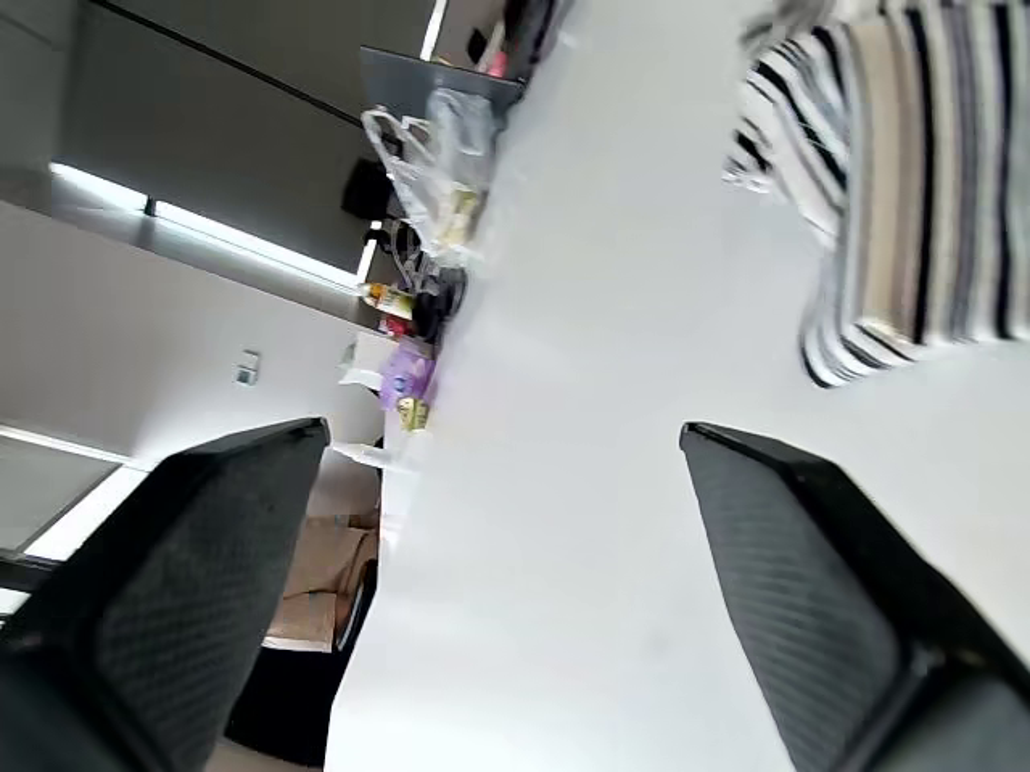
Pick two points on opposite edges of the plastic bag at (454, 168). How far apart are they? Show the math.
Physical size ≈ 18.1 cm
Edges: (397, 195), (491, 152)
Size in pixels = √((491 - 397)² + (195 - 152)²) = 103 px
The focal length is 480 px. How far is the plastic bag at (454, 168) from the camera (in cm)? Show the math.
Depth = focal length · physical size / size in pixels = 480 · 18.1 / 103 = 84.3 cm
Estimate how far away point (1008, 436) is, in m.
0.105
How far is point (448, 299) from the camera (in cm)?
86.2
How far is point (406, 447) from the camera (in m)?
0.784
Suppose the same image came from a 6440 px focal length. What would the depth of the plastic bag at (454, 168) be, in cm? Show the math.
Depth = focal length · physical size / size in pixels = 6440 · 18.1 / 103 = 1131.7 cm
